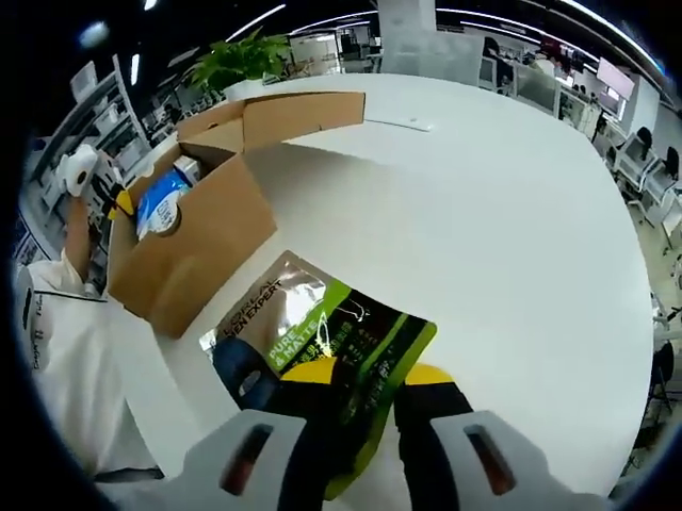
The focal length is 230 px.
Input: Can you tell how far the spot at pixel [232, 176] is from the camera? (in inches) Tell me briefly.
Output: The spot at pixel [232, 176] sits 5.8 in from the camera.
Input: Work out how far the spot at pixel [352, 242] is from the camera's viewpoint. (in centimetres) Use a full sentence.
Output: Measured from the camera, the spot at pixel [352, 242] is 19.5 cm away.
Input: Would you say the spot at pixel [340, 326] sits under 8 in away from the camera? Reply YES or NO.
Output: YES
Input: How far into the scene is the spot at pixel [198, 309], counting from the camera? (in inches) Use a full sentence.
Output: Seen from the camera, the spot at pixel [198, 309] lies at a depth of 6.6 in.
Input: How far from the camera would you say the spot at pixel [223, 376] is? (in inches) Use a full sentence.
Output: Along the camera's viewing axis, the spot at pixel [223, 376] is 5.1 in out.
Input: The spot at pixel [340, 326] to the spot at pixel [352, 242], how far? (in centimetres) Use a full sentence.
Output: The spot at pixel [352, 242] lies at a distance from the spot at pixel [340, 326] of about 7.8 cm.
